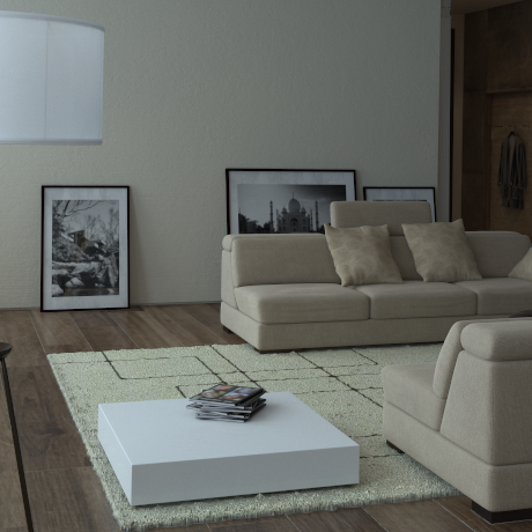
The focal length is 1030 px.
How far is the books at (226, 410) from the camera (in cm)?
451.0
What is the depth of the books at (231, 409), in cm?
451.7
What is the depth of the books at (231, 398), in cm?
451.1
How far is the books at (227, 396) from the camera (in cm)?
451.8
